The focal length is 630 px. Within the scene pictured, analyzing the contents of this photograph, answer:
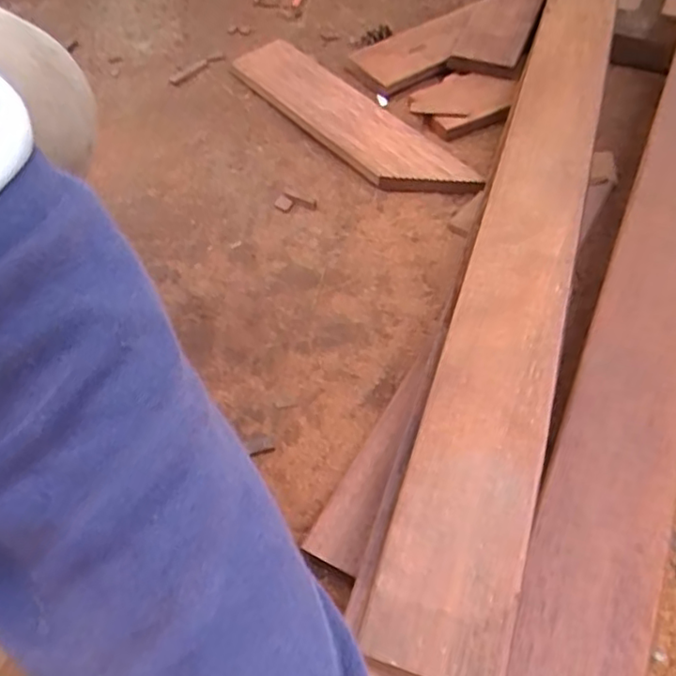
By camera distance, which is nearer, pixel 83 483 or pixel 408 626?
pixel 83 483

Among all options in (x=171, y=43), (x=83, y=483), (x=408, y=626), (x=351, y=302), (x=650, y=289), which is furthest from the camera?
(x=171, y=43)

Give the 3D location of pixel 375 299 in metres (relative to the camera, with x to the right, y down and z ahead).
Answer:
(0.039, -0.040, 0.665)

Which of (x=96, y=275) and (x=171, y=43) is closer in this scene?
(x=96, y=275)

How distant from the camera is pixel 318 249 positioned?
0.706 meters

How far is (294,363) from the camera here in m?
0.613

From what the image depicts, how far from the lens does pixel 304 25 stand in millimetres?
932

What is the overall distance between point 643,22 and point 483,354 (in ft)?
2.238

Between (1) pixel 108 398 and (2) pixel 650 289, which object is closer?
(1) pixel 108 398

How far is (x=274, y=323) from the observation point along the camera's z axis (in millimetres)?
646

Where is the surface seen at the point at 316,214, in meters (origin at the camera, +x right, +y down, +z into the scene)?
(-0.024, -0.142, 0.737)

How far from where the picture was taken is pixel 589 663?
0.379 metres

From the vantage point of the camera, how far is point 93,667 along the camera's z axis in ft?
0.562

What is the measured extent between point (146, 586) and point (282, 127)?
2.409ft

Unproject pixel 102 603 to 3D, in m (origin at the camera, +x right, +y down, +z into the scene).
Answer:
(-0.066, 0.074, 0.172)

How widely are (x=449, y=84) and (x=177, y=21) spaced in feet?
1.406

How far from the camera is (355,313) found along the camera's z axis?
2.141 feet

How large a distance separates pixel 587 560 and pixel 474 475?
90mm

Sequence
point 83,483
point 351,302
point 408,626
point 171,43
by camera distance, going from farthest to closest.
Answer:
1. point 171,43
2. point 351,302
3. point 408,626
4. point 83,483

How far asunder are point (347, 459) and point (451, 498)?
147mm

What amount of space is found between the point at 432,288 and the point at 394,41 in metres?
0.427

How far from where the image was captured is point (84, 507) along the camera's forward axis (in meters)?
0.172

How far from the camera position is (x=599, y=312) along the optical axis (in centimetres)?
54.9
